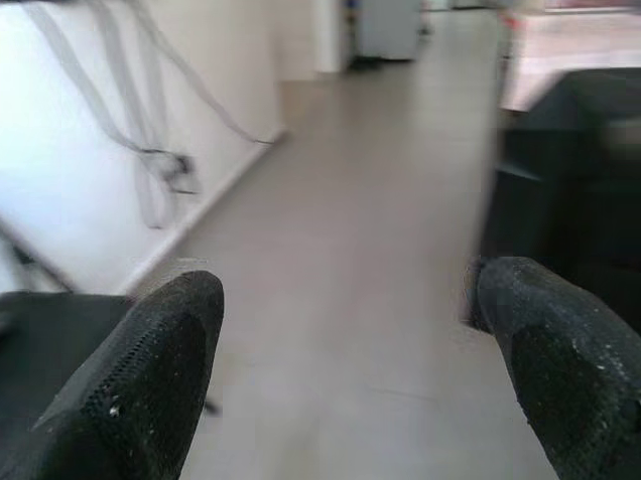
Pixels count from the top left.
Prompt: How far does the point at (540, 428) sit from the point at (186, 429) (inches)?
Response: 3 inches

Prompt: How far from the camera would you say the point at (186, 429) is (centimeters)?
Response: 8 centimeters

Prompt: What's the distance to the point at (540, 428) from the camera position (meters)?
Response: 0.09 meters

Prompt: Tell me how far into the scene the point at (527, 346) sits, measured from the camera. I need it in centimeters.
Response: 8 centimeters

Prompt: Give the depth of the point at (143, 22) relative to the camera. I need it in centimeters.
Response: 114 centimeters

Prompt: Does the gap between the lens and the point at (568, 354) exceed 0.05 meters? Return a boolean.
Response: True

